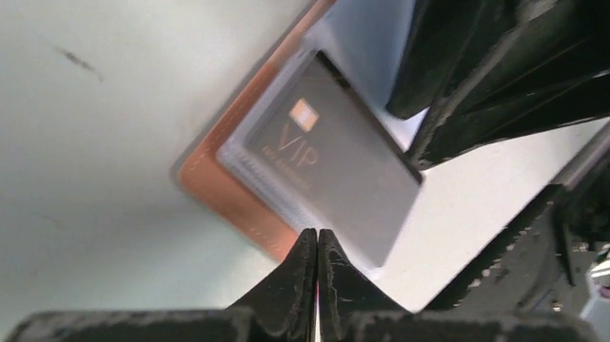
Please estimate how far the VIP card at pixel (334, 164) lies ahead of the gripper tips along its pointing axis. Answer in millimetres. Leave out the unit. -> 35
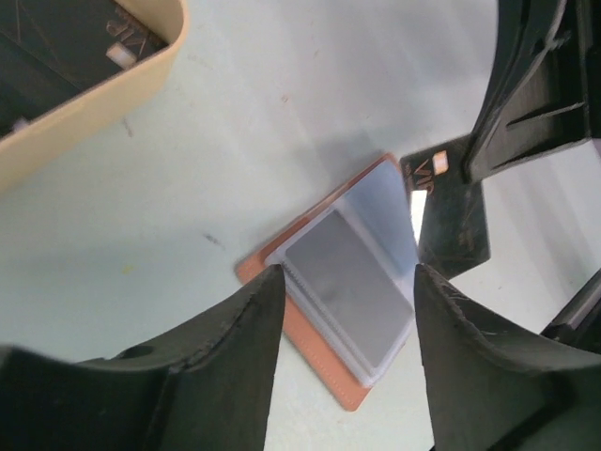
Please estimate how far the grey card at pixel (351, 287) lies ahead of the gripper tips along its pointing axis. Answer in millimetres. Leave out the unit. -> 44
